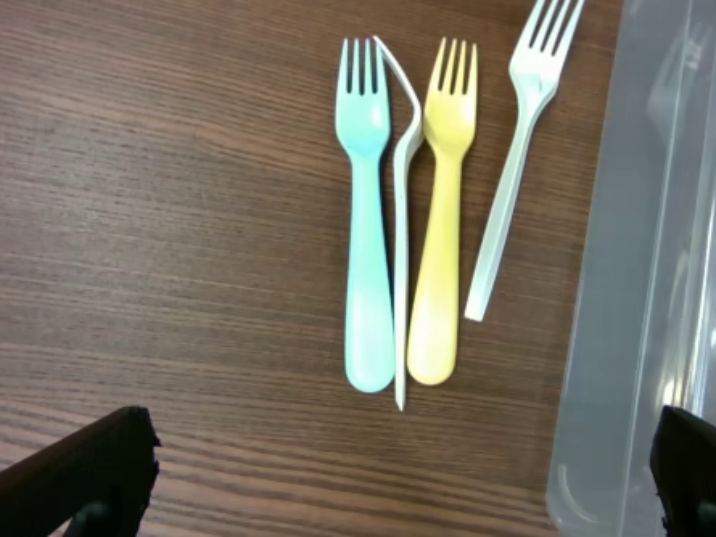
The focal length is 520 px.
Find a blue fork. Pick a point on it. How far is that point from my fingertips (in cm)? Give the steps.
Where the fingertips would meet: at (400, 433), depth ≈ 9.5 cm
Blue fork: at (364, 110), depth ≈ 24.1 cm
Ahead = object depth - fingertip depth = 24.1 - 9.5 = 14.6 cm
Right of the fingertips ≈ -1.8 cm
Down from the fingertips ≈ -9.8 cm
Distance = sqrt(ahead^2 + right^2 + down^2) = sqrt(14.6^2 + (-1.8)^2 + (-9.8)^2) = 17.7 cm
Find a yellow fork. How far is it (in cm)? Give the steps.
Location: (449, 108)
Edge pixels: (431, 385), (455, 40)
Apparent size = sqrt((455 - 431)^2 + (385 - 40)^2) = 346 px
Actual size ≈ 16.5 cm
Depth = focal length * actual size / apparent size = 520 * 16.5 / 346 = 24.8 cm
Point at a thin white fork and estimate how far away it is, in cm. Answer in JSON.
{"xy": [539, 55], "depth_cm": 26.1}
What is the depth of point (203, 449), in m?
0.22
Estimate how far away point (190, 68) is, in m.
0.24
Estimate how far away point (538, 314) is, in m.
0.25
